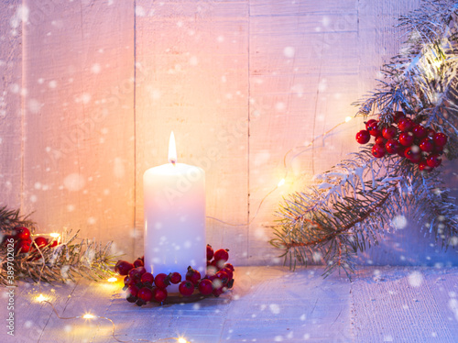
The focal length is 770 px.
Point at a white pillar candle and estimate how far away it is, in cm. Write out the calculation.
Pixel: (174, 218)
Opposite edges: (172, 132), (174, 292)
Size in the image = √((174 - 172)² + (292 - 132)²) = 160 px
Physical size ≈ 14.1 cm
Distance from the camera = focal length · physical size / size in the image = 770 · 14.1 / 160 = 67.9 cm
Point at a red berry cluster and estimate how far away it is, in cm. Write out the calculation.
Pixel: (187, 287)
Opposite edges: (124, 283), (233, 272)
Size in the image = √((233 - 124)² + (283 - 272)²) = 110 px
Physical size ≈ 9.6 cm
Distance from the camera = focal length · physical size / size in the image = 770 · 9.6 / 110 = 67.2 cm
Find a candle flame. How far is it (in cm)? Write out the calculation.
Pixel: (172, 149)
Opposite edges: (172, 131), (173, 163)
Size in the image = √((173 - 172)² + (163 - 131)²) = 32 px
Physical size ≈ 2.9 cm
Distance from the camera = focal length · physical size / size in the image = 770 · 2.9 / 32 = 69.8 cm
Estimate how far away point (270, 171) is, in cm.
76.0
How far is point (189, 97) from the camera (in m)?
0.758
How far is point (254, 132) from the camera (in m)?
0.757
